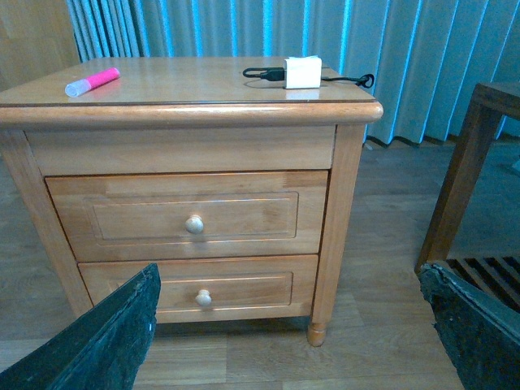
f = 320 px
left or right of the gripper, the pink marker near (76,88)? left
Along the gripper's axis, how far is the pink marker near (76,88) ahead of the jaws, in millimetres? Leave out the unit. 322
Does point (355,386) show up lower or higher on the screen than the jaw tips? lower
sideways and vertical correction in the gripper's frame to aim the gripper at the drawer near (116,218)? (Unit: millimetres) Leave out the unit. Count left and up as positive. 212, -181
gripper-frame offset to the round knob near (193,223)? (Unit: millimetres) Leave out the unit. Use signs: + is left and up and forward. 101, -184, 293
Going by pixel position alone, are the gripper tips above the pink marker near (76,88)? no
